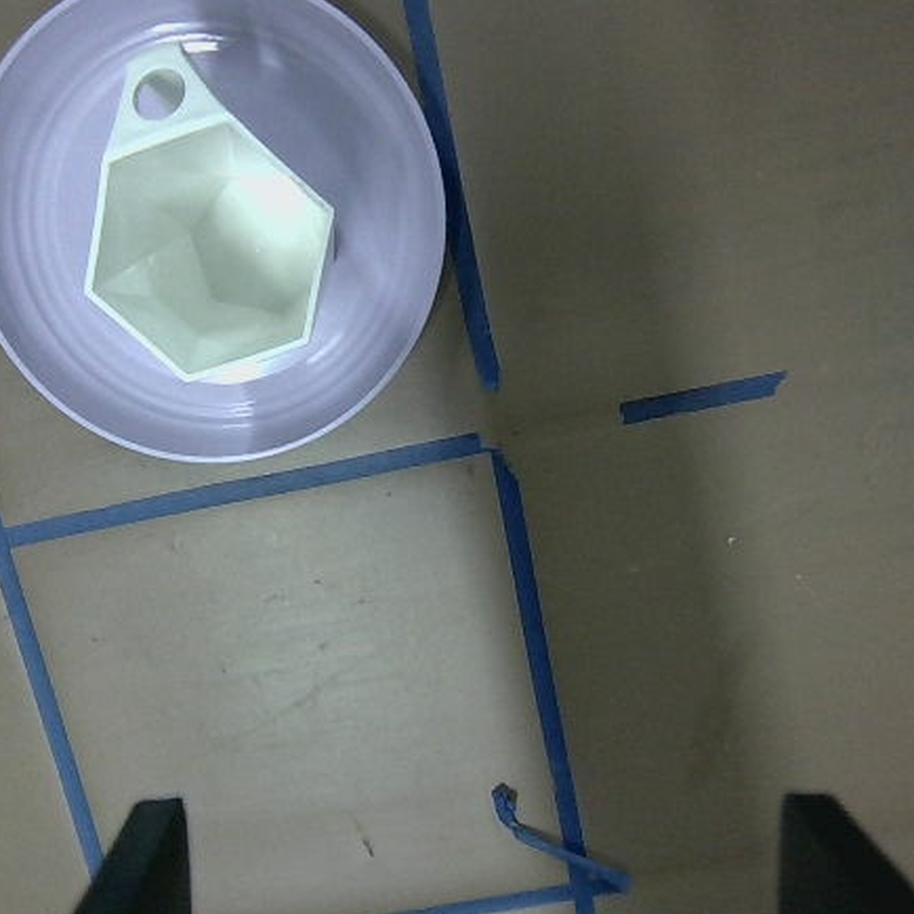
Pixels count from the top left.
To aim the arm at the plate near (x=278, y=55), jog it 68 mm left and 197 mm up.
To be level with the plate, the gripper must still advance 261 mm.
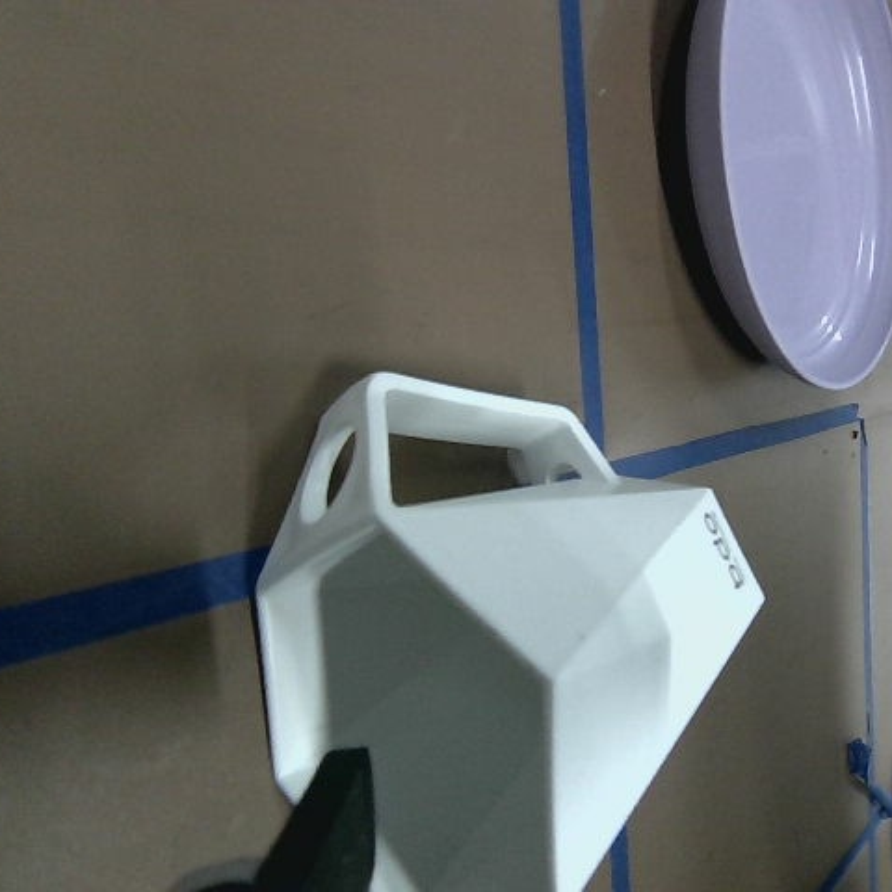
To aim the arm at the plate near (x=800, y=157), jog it 89 mm right and 163 mm up.
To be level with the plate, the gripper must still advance 238 mm.
